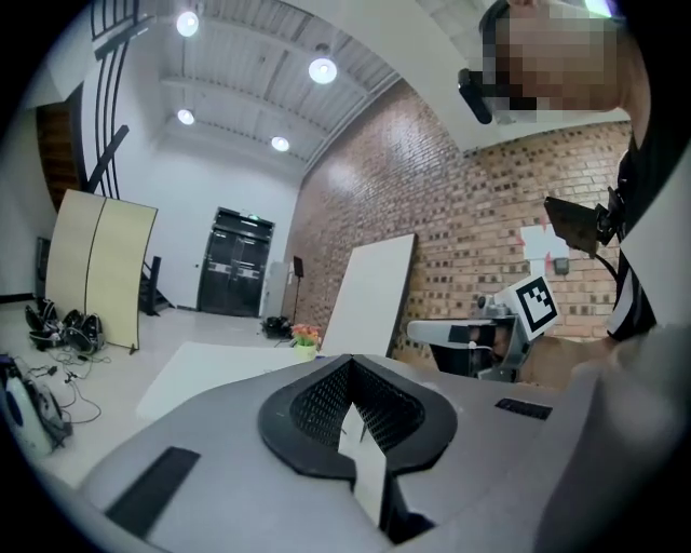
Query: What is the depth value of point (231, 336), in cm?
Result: 280.9 cm
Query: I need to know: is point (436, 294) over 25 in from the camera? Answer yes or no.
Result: yes
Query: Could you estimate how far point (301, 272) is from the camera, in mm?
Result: 3126 mm
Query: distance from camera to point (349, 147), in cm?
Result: 300.1 cm
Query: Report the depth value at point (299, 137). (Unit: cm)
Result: 438.6 cm
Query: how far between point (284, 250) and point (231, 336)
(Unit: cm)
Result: 337.6 cm
